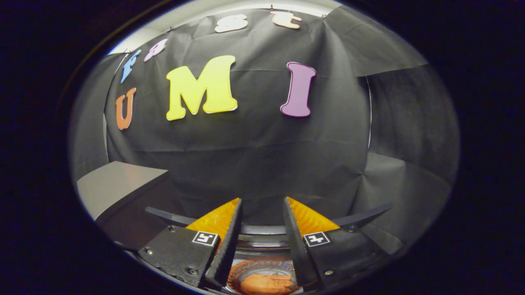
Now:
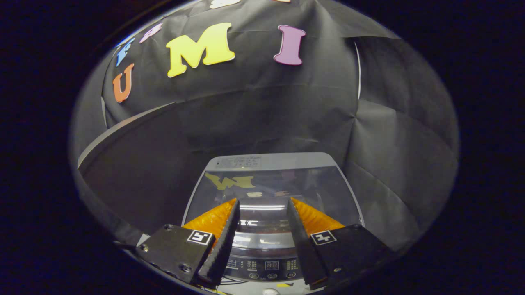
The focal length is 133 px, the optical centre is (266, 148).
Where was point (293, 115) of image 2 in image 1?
[298, 174]
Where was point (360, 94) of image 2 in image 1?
[369, 145]
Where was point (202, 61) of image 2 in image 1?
[202, 107]
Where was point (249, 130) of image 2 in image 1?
[251, 188]
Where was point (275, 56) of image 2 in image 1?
[281, 107]
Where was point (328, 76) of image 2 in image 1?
[338, 128]
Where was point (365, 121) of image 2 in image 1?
[373, 177]
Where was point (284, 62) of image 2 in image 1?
[291, 114]
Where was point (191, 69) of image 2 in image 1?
[190, 114]
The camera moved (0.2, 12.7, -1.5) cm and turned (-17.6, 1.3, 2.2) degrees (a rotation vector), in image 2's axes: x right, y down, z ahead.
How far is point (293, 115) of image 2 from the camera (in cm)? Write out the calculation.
Match in image 1: (298, 174)
Lens distortion: too large to triangulate
Depth ≈ 60.1 cm
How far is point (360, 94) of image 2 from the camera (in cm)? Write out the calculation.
Match in image 1: (369, 145)
Lens distortion: too large to triangulate
Depth ≈ 45.3 cm
